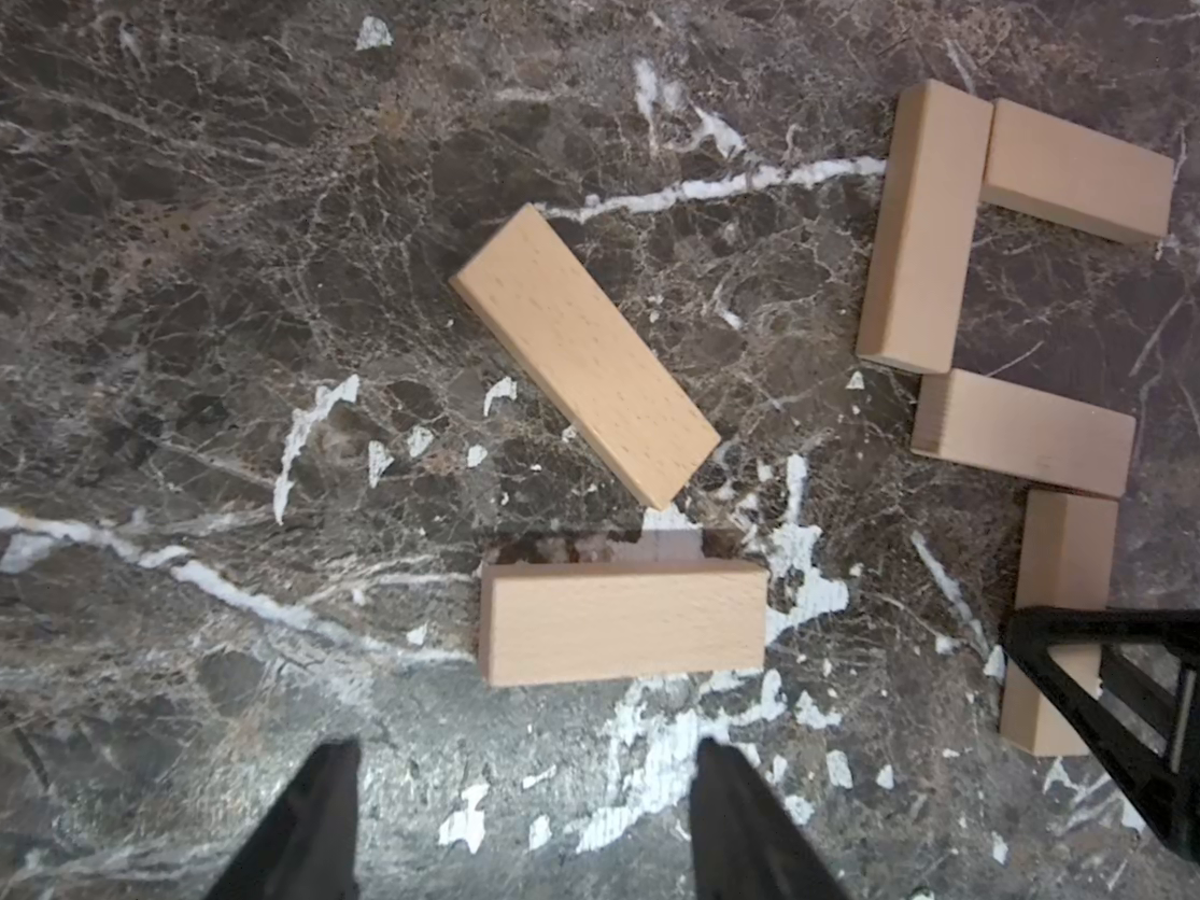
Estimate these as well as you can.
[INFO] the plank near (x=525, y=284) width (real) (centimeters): 3
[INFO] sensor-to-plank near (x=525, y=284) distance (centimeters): 20
